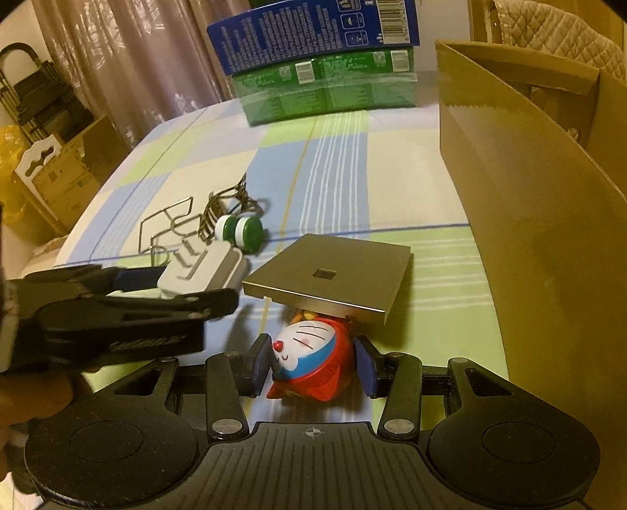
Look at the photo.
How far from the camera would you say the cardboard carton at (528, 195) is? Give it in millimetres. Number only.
103
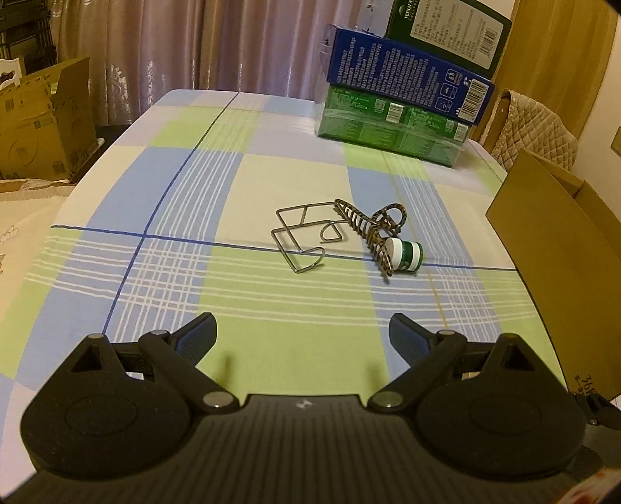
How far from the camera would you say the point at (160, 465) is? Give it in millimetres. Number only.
37
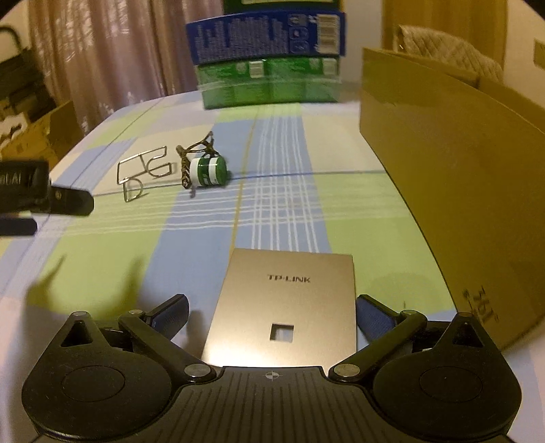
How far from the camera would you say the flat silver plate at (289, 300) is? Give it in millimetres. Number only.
138
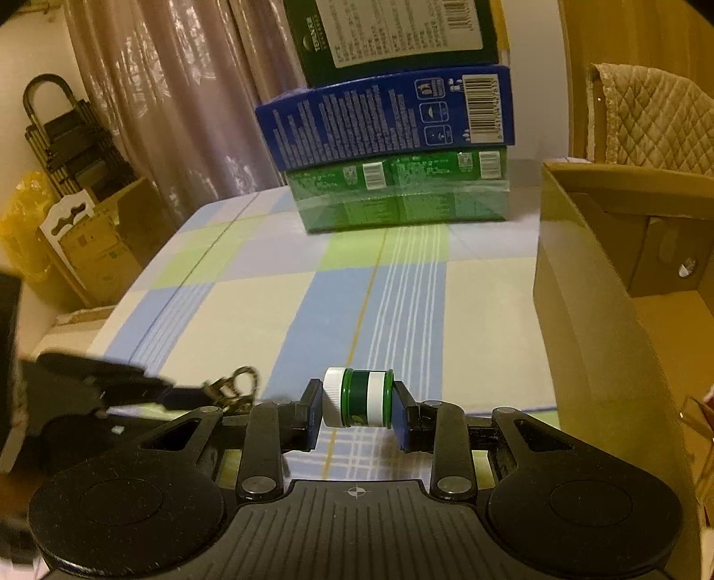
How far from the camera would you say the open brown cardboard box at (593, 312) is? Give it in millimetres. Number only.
129
